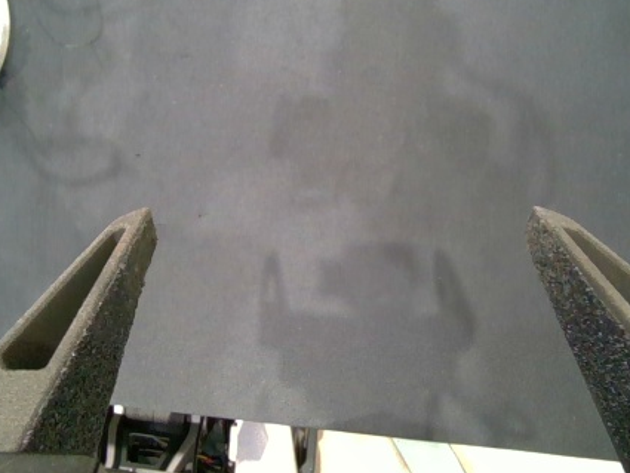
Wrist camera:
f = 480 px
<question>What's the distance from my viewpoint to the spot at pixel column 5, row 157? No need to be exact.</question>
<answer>roughly 32 cm</answer>
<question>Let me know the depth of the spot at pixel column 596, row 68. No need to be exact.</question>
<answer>roughly 29 cm</answer>
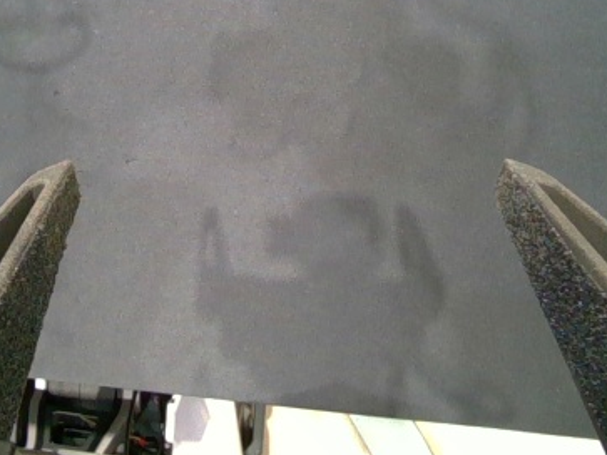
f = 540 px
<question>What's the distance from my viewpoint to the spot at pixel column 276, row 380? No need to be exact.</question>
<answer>roughly 31 cm</answer>
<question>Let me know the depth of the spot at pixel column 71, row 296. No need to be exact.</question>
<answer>roughly 30 cm</answer>
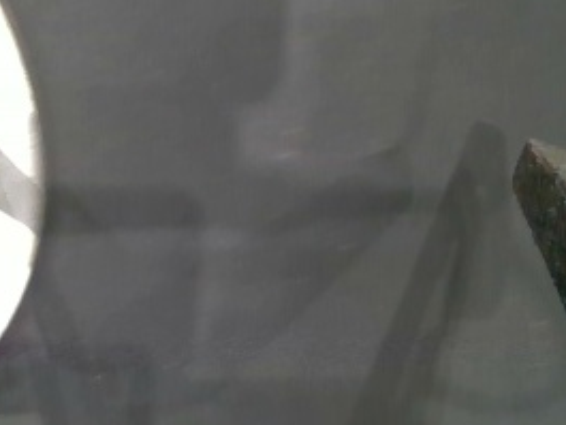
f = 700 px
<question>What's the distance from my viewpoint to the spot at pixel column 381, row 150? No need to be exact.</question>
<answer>roughly 15 cm</answer>
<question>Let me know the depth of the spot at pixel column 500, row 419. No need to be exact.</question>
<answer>roughly 18 cm</answer>
